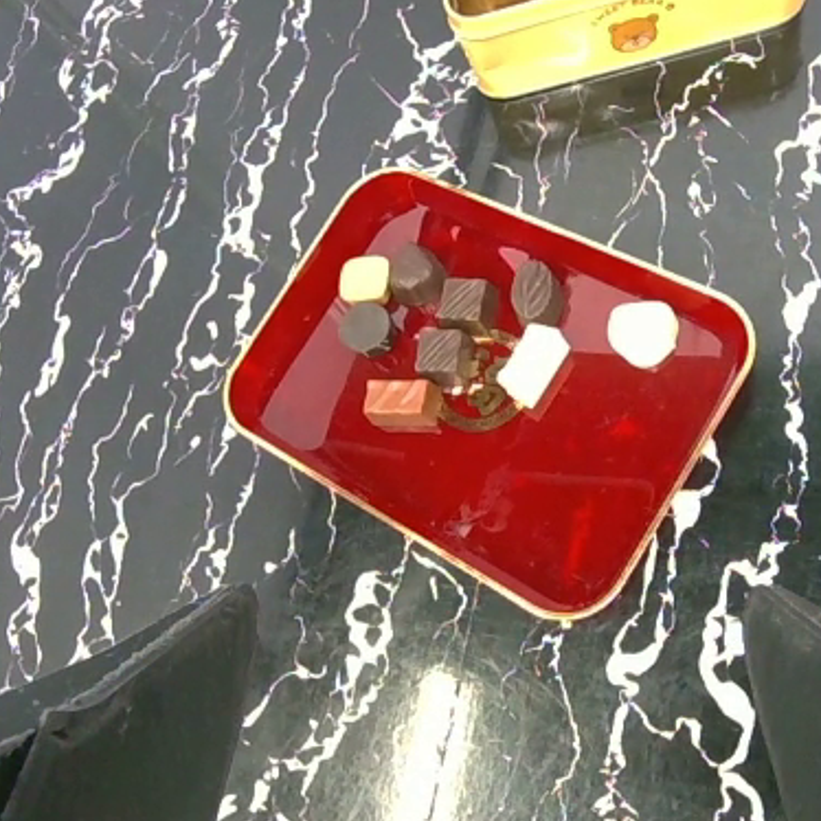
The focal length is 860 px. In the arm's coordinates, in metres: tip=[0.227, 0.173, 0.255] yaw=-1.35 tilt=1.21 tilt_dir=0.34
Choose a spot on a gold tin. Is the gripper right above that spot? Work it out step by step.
Gold tin: at (677, 5)
Where the gripper would land: (670, 713)
Offset right in the picture ≈ 0.031 m
Offset up in the picture ≈ 0.339 m
Picture right, in the arm's axes = (cos(yaw), sin(yaw)) = (cos(-1.35), sin(-1.35)) = (0.219, -0.976)
Picture up, in the arm's axes = (-sin(yaw), cos(yaw)) = (0.976, 0.219)
Move = offset right · picture right + offset up · picture up = 0.031 · (0.219, -0.976) + 0.339 · (0.976, 0.219) = (0.338, 0.044) m
Target = tip + move = (0.227, 0.173) + (0.338, 0.044) = (0.565, 0.217) m
Distance to move = √(0.338² + 0.044²) = 0.341 m
Lined up (within 0.02 m)? 0.341 ≥ 0.02, so no
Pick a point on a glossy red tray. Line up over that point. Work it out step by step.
Glossy red tray: at (549, 503)
Where the gripper would land: (670, 713)
Offset right in the picture ≈ -0.050 m
Offset up in the picture ≈ 0.097 m
Picture right, in the arm's axes = (cos(yaw), sin(yaw)) = (cos(-1.35), sin(-1.35)) = (0.219, -0.976)
Picture up, in the arm's axes = (-sin(yaw), cos(yaw)) = (0.976, 0.219)
Move = offset right · picture right + offset up · picture up = -0.050 · (0.219, -0.976) + 0.097 · (0.976, 0.219) = (0.084, 0.070) m
Target = tip + move = (0.227, 0.173) + (0.084, 0.070) = (0.311, 0.243) m
Distance to move = √(0.084² + 0.070²) = 0.109 m
Lined up before the move (within 0.02 m)? 0.109 ≥ 0.02, so no
